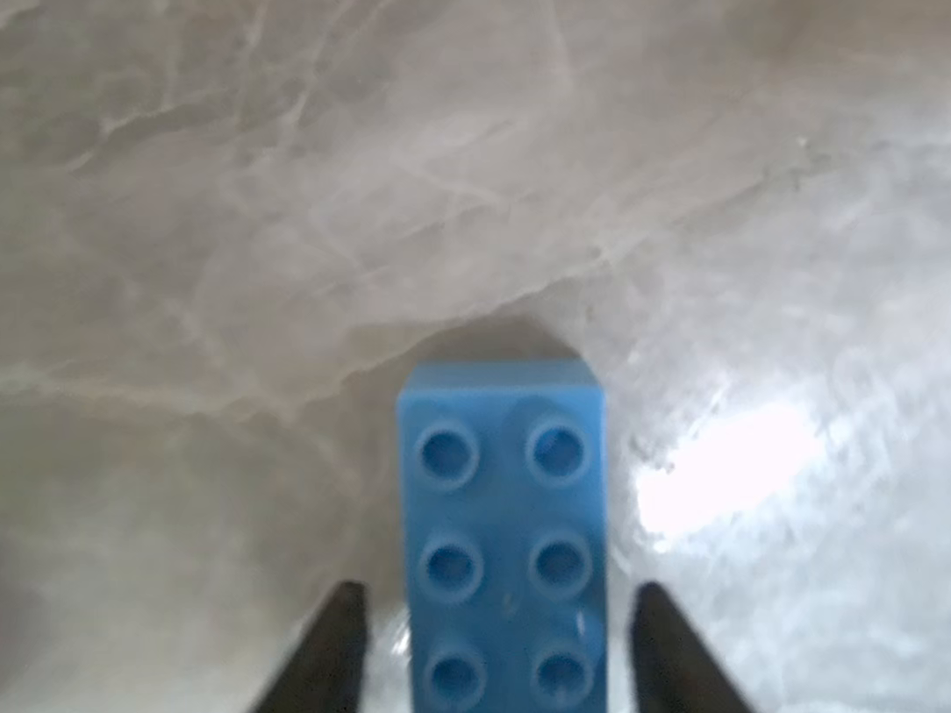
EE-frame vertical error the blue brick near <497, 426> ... up by 3 centimeters
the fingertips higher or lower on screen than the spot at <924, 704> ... higher
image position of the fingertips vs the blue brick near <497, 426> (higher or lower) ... lower
